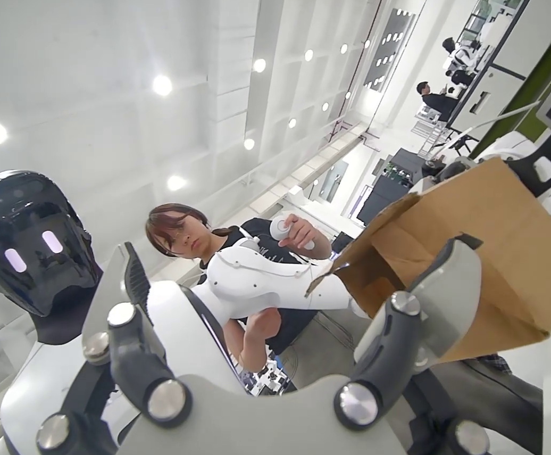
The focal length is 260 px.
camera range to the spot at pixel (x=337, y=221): 5.33 metres
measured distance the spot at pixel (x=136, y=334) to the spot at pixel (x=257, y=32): 4.95 metres
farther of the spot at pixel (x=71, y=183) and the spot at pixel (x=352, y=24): the spot at pixel (x=352, y=24)
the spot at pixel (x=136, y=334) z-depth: 0.07 metres
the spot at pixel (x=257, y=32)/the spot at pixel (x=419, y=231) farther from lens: the spot at pixel (x=257, y=32)
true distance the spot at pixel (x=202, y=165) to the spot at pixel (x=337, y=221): 2.90 metres
